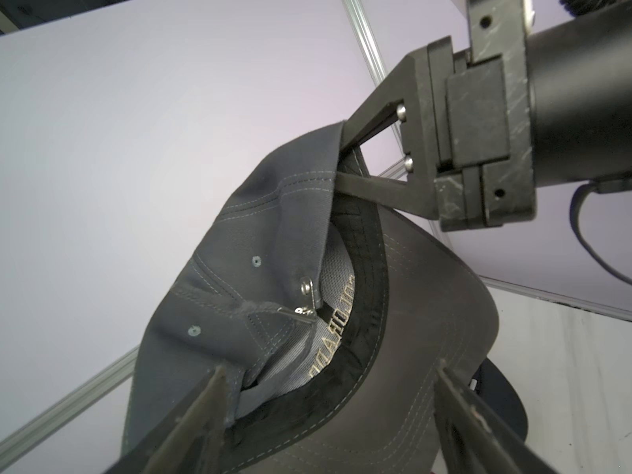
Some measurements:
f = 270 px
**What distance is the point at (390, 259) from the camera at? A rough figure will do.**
approximately 154 mm

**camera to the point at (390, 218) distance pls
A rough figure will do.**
approximately 149 mm

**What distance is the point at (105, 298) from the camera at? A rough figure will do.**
approximately 553 mm

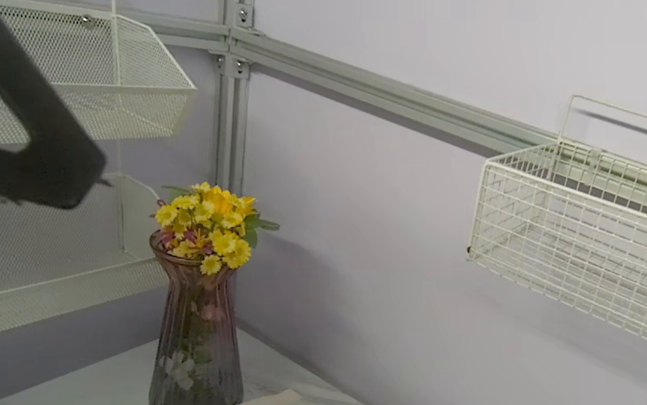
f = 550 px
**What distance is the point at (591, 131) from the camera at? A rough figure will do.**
approximately 505 mm

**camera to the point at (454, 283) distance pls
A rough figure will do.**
approximately 647 mm

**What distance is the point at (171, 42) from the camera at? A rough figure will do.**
approximately 777 mm

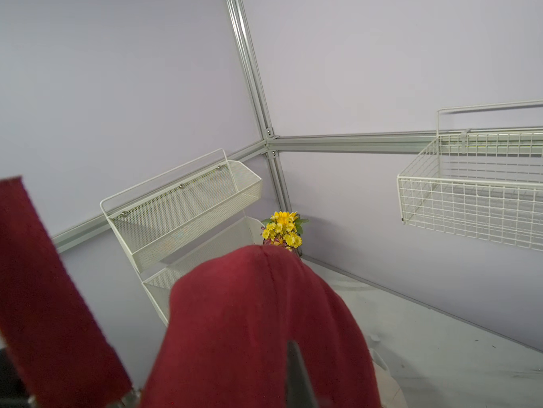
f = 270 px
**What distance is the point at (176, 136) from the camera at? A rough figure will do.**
approximately 675 mm

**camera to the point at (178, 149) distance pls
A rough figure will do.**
approximately 682 mm

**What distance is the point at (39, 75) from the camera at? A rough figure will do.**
approximately 501 mm

